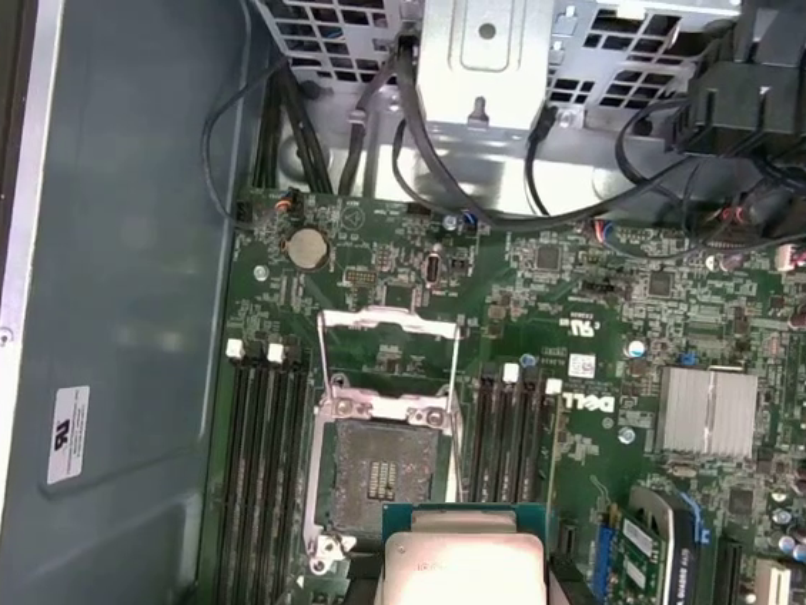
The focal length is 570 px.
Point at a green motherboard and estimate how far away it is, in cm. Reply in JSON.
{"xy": [626, 393], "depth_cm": 28.7}
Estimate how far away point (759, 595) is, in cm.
27.5
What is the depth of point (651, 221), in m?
0.30
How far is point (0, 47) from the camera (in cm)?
14.3
